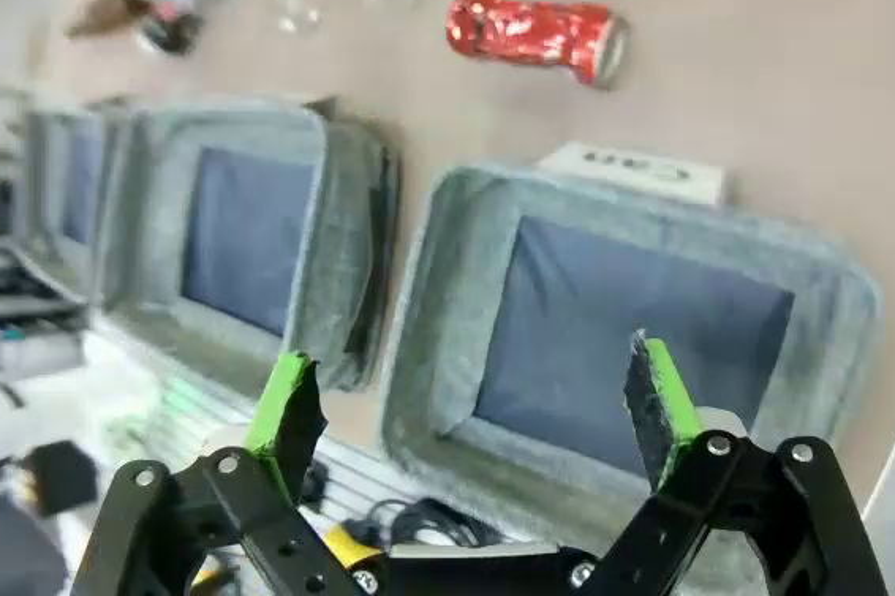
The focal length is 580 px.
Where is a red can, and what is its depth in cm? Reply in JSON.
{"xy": [535, 30], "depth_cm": 37.0}
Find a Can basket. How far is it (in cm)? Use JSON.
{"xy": [426, 329], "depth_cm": 41.2}
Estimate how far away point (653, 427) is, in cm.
11.5
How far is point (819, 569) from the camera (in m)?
0.07
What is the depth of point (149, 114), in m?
0.51
